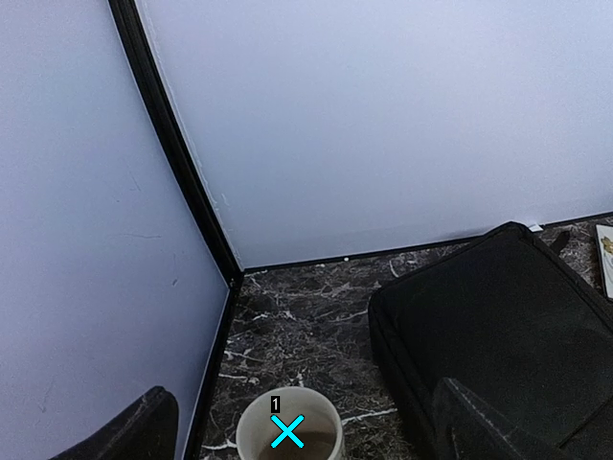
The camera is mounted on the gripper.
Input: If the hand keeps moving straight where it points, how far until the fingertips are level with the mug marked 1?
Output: 13 centimeters
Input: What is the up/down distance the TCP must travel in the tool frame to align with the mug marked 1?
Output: down: 22 centimeters
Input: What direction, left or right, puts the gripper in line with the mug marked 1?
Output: left
